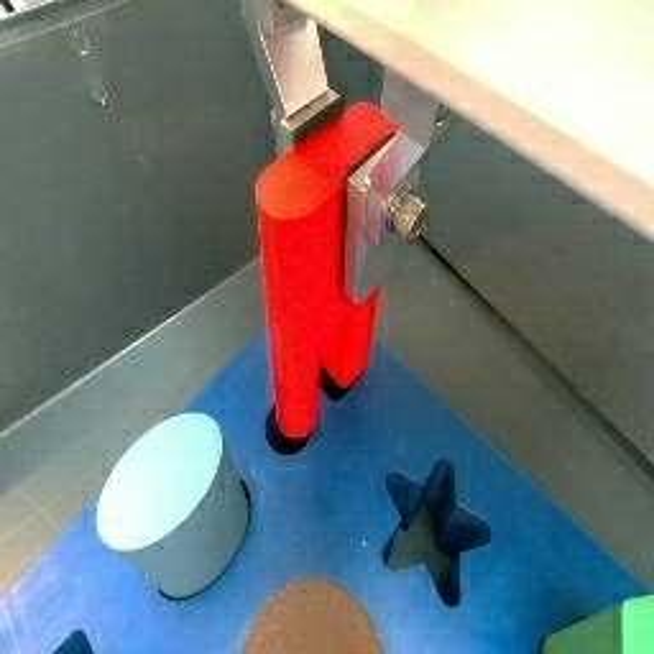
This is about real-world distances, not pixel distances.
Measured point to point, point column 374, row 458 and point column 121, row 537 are 10.6 centimetres apart.
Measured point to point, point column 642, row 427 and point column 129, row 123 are 32.4 centimetres apart.
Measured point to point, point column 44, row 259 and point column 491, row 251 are 28.7 centimetres apart.
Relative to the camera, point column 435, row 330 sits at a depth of 27.7 centimetres.
